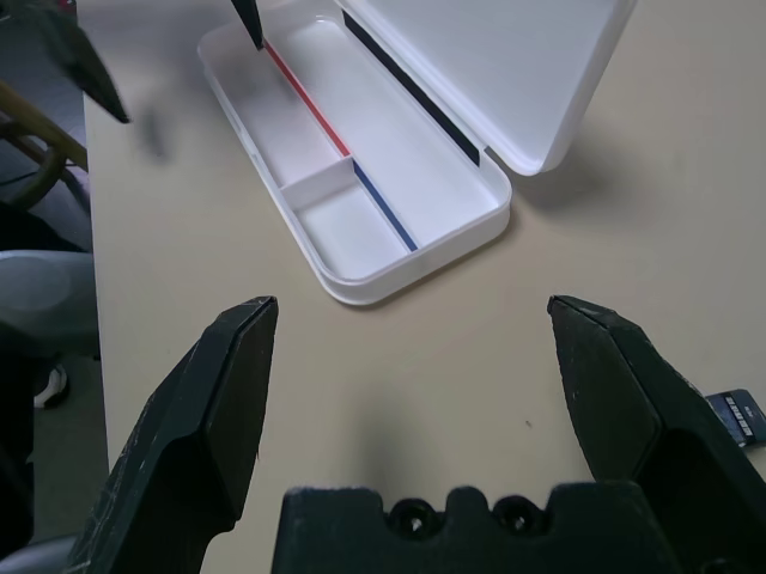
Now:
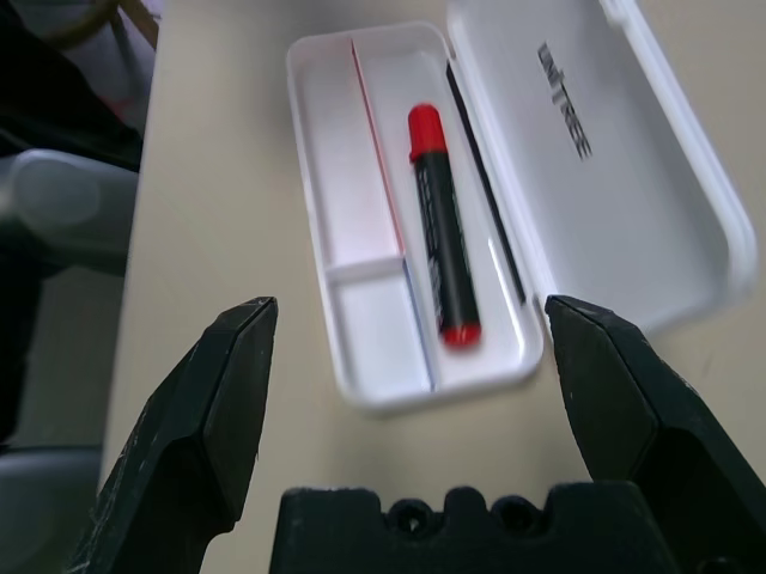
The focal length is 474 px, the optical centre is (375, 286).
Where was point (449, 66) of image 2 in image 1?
[344, 12]
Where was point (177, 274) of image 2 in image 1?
[138, 253]
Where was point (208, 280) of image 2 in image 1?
[170, 247]
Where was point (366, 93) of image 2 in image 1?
[277, 58]
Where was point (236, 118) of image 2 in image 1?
[164, 117]
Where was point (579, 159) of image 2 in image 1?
out of view
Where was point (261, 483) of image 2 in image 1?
[271, 405]
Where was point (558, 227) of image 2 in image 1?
[481, 67]
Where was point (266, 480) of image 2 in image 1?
[275, 400]
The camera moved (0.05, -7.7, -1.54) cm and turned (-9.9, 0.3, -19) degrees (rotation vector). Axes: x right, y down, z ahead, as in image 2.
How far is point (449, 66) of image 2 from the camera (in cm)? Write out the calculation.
Same point in image 1: (344, 12)
Lens distortion: small
Without the rotation = (344, 12) rotated by (9.9, -0.3, 19) degrees = (455, -104)
Shift in y = -104 - 66 = -170 px
Pixels from centre = -104 - 286 = -390 px
Depth = (focal length · move down - pixels from centre · move ahead) / shift = (474 · (-7.7) - (-390) · (-1.54)) / (-170) = (-3649.8 - 600.6) / (-170) = -4250.4 / (-170) = 25.0 cm
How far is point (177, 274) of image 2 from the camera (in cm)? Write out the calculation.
Same point in image 1: (138, 253)
Lens distortion: small
Without the rotation = (138, 253) rotated by (9.9, -0.3, 19) degrees = (163, 90)
Shift in y = 90 - 274 = -184 px
Pixels from centre = 90 - 286 = -196 px
Depth = (focal length · move down - pixels from centre · move ahead) / shift = (474 · (-7.7) - (-196) · (-1.54)) / (-184) = (-3649.8 - 301.84) / (-184) = -3951.64 / (-184) = 21.5 cm
